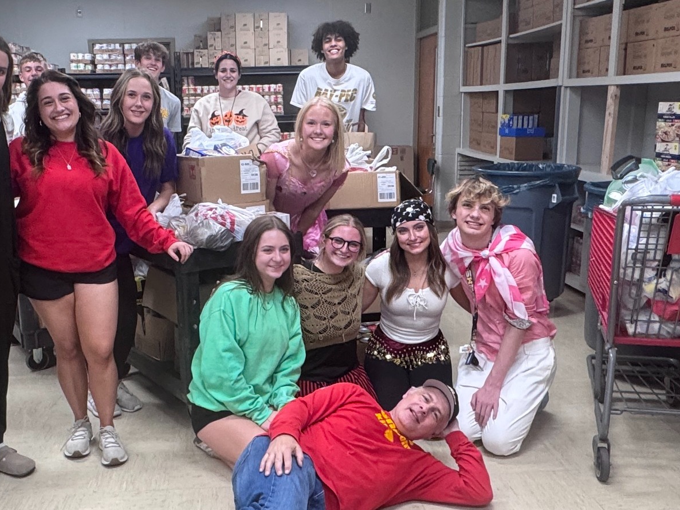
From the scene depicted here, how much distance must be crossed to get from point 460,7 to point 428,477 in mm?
5399

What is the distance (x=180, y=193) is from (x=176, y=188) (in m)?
0.03

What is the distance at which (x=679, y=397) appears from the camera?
113 inches

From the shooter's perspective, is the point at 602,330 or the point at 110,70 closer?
the point at 602,330

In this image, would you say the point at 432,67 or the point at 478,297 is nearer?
the point at 478,297

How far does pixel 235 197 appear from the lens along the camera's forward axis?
273 centimetres

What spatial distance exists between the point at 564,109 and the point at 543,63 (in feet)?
3.41

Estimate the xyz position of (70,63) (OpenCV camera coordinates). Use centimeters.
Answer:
(-274, -195, 676)

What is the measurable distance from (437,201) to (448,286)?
4624 millimetres

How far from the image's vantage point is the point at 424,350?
264 centimetres

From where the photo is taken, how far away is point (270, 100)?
22.7 ft

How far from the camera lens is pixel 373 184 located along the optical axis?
3.59m

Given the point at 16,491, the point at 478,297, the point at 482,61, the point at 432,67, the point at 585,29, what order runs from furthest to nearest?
the point at 432,67 > the point at 482,61 > the point at 585,29 > the point at 478,297 > the point at 16,491

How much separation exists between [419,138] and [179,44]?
2.87m

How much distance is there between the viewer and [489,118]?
6073mm

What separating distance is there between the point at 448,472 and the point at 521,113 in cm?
401

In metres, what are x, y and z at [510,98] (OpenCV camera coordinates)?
(1.37, -1.27, 5.67)

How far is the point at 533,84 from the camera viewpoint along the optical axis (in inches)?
203

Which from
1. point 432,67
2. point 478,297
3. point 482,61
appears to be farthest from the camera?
point 432,67

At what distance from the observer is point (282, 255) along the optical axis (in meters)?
2.21

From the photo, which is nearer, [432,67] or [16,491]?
[16,491]

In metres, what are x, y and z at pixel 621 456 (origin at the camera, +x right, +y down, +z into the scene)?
(0.99, 0.72, 2.54)

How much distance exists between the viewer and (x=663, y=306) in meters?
2.37
